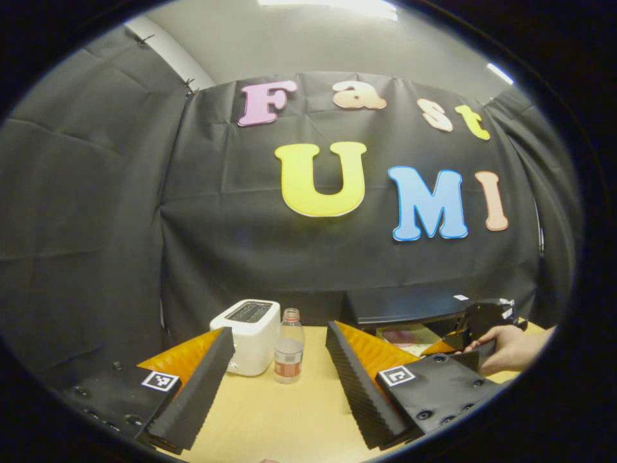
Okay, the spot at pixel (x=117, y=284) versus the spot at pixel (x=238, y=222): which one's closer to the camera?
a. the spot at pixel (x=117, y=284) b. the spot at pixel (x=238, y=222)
a
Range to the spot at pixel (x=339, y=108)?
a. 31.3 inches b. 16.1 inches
a
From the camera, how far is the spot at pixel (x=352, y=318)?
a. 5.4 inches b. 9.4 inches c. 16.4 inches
c
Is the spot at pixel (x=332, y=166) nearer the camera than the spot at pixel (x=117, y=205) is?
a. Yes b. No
b
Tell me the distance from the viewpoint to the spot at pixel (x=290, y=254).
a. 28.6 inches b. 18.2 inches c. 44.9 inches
a
